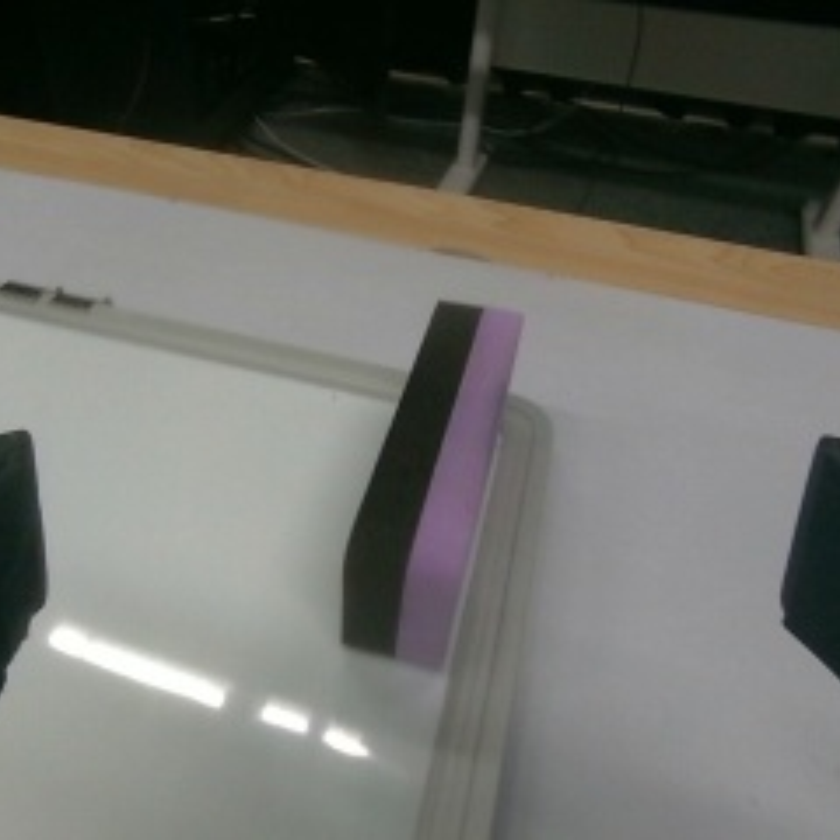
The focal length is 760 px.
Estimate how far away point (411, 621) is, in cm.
18.9
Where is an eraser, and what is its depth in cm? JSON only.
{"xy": [432, 481], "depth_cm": 19.2}
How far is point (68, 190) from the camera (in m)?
0.414
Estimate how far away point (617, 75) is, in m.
1.513
